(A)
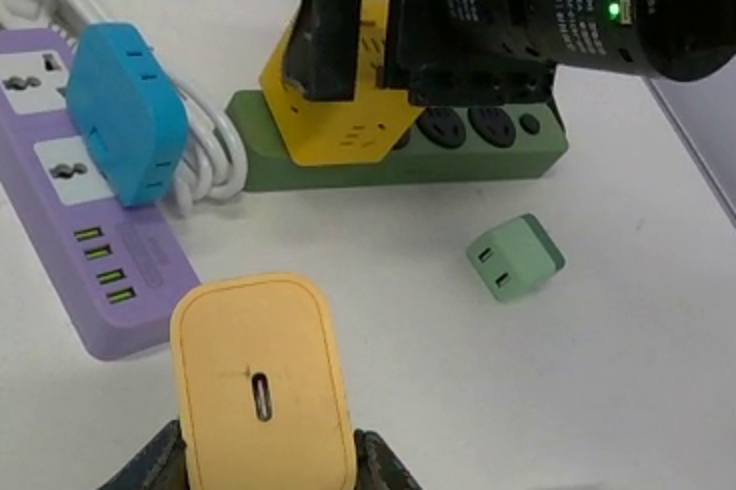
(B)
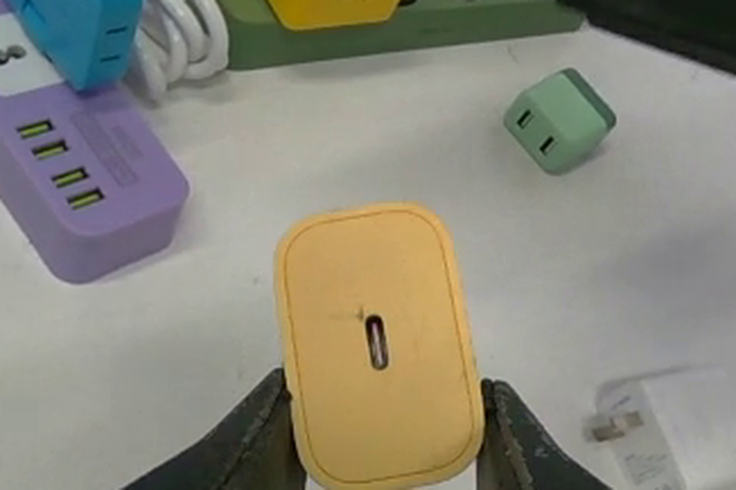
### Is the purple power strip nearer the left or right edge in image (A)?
left

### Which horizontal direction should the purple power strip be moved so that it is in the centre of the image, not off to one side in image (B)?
right

